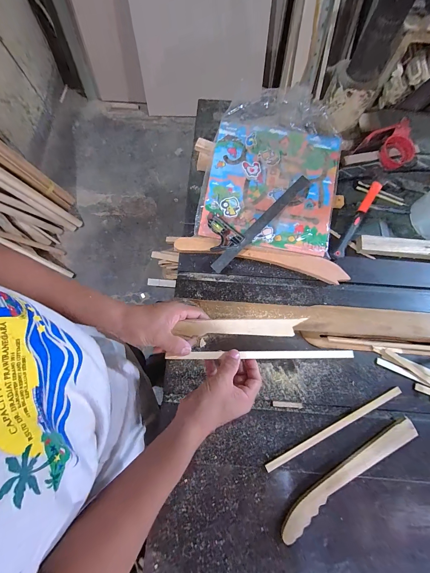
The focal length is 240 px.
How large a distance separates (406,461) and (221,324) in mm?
457

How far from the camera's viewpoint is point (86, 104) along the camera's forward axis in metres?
1.852

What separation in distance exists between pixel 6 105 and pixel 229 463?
6.730ft

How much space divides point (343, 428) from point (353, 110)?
703mm

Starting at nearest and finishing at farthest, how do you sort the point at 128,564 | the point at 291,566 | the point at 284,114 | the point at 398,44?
the point at 128,564 → the point at 291,566 → the point at 284,114 → the point at 398,44

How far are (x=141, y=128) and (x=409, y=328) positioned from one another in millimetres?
1968

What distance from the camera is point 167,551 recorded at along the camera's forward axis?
1.438ft

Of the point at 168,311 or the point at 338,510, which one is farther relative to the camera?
the point at 338,510

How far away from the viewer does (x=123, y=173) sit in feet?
5.350

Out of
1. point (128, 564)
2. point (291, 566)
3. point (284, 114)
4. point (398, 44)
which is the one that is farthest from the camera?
point (398, 44)

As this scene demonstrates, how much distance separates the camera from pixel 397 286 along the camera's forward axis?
0.564 m

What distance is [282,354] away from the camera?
1.312ft

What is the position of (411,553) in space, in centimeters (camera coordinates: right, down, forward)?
(34.9, 47.3, 43.3)

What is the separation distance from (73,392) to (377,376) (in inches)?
22.06

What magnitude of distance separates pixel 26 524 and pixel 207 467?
0.353 m

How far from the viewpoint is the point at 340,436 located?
0.479 metres

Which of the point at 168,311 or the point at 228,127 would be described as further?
the point at 228,127

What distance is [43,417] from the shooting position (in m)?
0.253

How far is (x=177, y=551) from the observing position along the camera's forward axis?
0.438 meters

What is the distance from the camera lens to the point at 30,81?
1645 millimetres

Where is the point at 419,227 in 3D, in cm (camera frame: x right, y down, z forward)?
(49.6, -14.2, 59.3)

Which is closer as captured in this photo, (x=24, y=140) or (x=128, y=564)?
(x=128, y=564)

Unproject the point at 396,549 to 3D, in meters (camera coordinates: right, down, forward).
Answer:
(0.323, 0.467, 0.434)
